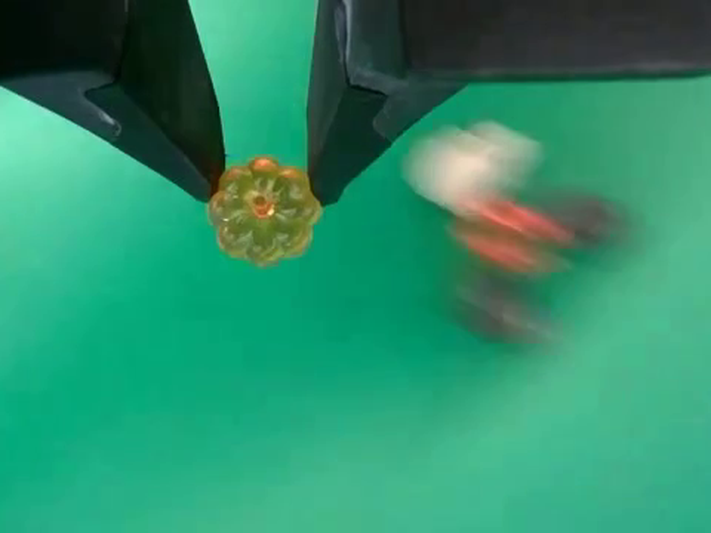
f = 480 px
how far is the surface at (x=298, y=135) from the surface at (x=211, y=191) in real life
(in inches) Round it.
3 inches
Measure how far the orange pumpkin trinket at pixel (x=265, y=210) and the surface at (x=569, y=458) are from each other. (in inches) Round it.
5 inches
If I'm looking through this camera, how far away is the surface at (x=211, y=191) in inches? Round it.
4 inches
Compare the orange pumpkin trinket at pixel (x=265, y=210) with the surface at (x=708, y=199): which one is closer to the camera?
The orange pumpkin trinket at pixel (x=265, y=210)
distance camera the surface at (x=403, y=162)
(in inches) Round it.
7 inches
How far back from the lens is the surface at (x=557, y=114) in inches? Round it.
7 inches
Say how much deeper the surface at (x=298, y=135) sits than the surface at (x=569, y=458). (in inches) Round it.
1 inch
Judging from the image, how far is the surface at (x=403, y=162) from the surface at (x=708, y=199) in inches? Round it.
4 inches
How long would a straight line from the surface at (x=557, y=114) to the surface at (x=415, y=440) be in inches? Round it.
5 inches
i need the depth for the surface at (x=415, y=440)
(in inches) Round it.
6 inches
